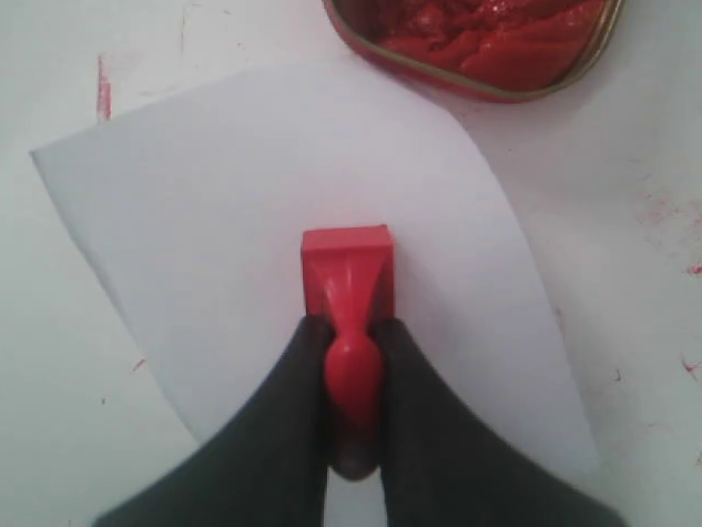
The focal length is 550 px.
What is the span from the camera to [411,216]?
0.575 ft

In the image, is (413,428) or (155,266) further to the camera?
(155,266)

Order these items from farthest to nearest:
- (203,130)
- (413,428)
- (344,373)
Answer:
(203,130) → (344,373) → (413,428)

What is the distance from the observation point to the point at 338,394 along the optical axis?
103 mm

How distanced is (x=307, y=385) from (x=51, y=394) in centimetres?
12.3

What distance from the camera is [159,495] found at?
0.068 meters

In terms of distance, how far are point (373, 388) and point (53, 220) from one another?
123mm

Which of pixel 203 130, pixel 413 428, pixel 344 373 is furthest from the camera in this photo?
pixel 203 130

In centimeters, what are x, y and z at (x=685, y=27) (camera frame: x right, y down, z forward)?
(10.5, -7.4, 17.0)

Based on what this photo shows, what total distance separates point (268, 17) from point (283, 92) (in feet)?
0.074

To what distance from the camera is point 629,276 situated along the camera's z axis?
182 millimetres

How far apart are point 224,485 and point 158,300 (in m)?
0.118

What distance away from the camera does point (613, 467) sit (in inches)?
7.56

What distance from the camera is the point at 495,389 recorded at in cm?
18.6

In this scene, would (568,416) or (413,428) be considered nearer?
(413,428)

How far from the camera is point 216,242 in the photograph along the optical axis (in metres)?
0.176

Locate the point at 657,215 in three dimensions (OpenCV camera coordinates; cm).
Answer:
(10.0, -1.6, 17.9)

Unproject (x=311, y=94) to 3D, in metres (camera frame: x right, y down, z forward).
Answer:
(-0.012, -0.052, 0.168)

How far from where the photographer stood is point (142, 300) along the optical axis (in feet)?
0.576

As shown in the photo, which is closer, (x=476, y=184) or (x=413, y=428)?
(x=413, y=428)

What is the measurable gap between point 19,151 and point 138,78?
42 millimetres

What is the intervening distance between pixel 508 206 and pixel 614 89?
0.162ft

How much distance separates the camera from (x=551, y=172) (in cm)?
17.5
